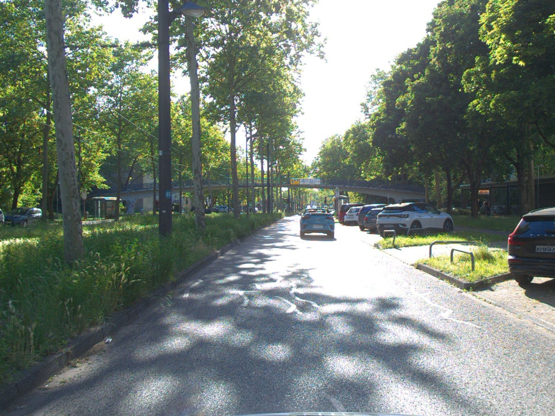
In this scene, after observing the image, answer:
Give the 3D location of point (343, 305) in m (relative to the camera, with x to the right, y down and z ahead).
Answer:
(1.03, 1.47, 8.75)

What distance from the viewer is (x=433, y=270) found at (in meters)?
13.1

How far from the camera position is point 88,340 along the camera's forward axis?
6027 millimetres

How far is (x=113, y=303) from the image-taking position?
729 cm

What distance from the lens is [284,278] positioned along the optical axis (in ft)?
39.4

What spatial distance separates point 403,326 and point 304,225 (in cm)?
2061

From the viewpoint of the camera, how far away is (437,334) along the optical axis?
6.82 meters

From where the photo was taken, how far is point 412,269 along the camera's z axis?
45.7 ft

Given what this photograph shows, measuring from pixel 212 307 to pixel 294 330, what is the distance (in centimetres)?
201

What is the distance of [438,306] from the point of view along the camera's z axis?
8.84 metres

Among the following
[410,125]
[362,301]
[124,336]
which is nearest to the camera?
[124,336]

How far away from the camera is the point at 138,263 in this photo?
26.9 ft

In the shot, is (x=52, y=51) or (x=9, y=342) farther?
(x=52, y=51)

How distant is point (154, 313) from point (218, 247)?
981 centimetres

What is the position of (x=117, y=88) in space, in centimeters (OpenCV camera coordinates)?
(-1376, -980, 4903)

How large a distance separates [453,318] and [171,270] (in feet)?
16.5

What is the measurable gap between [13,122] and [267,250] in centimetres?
3556

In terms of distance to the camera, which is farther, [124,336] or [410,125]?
[410,125]

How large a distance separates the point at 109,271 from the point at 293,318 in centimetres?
263

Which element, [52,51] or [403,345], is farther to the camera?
[52,51]

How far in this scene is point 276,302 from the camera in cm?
897

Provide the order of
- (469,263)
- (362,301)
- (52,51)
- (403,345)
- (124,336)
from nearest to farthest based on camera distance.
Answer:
(403,345) → (124,336) → (52,51) → (362,301) → (469,263)

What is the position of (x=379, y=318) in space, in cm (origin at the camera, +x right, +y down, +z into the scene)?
(142, 146, 774)
